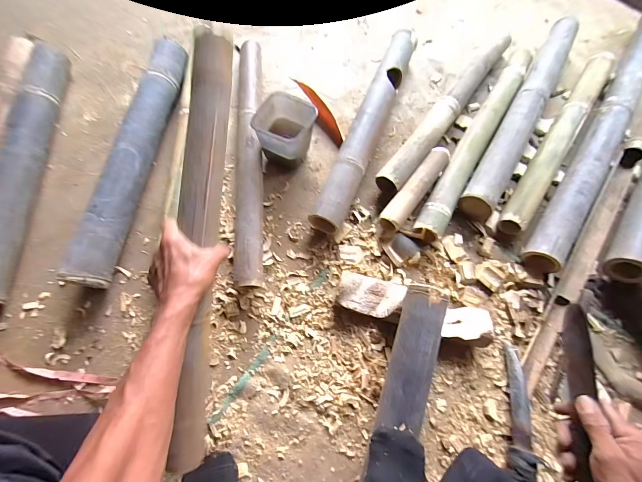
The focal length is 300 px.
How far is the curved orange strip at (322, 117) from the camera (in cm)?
78.1
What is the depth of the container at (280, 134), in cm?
68.8
